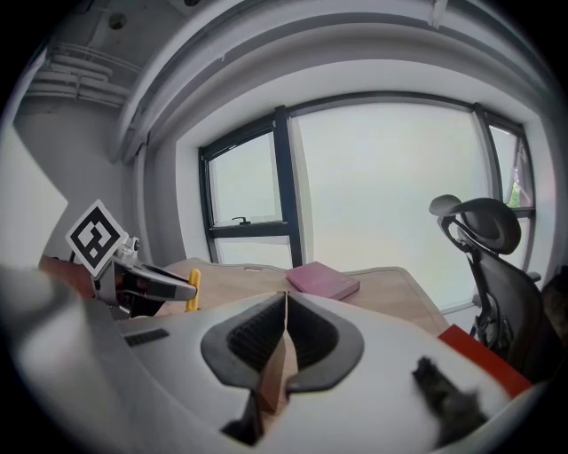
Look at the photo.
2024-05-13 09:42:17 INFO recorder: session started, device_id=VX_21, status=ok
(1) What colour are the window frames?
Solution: Dark grey or black
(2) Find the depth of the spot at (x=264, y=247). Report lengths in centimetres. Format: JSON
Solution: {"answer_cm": 109.1}
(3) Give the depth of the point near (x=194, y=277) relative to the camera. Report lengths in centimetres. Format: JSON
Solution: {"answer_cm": 18.2}
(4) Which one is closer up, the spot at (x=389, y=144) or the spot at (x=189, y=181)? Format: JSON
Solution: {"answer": "spot at (x=389, y=144)"}
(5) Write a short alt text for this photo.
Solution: A fisheye view from a gripper shows a table in front of large frosted windows, with an office chair on the right.
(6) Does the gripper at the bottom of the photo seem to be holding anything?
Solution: No, the gripper doesn't appear to be holding any object.
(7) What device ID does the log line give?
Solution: The log line gives the device ID as VX_21.
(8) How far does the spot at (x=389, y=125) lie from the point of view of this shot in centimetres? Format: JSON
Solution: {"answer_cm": 64.9}
